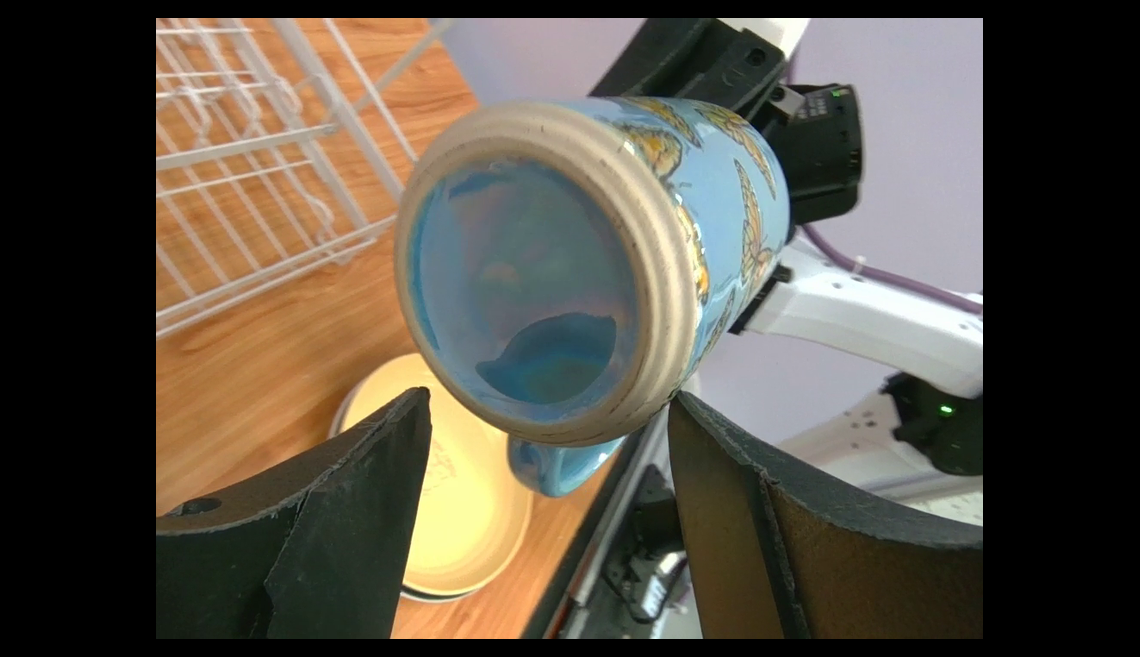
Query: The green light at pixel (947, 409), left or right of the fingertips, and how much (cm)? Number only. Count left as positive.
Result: -29.4
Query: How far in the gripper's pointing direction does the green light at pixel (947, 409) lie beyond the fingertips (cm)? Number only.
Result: 14.3
